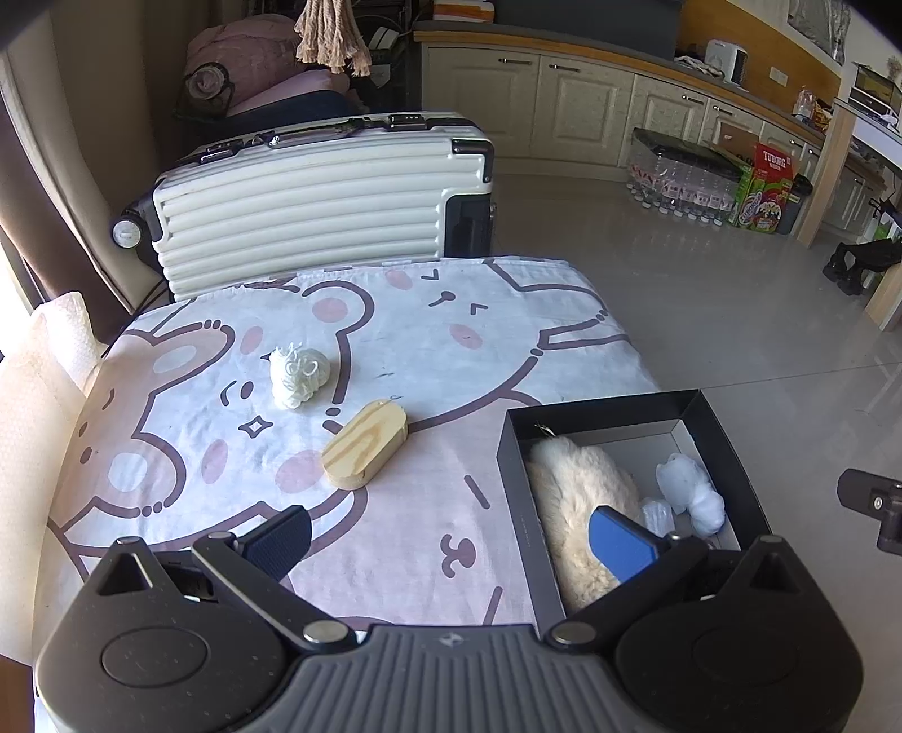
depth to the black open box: 347 millimetres
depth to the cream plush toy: 278 millimetres
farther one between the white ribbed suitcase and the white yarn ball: The white ribbed suitcase
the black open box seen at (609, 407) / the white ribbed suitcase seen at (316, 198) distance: 429 millimetres
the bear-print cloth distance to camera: 499 millimetres
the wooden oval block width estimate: 50 millimetres
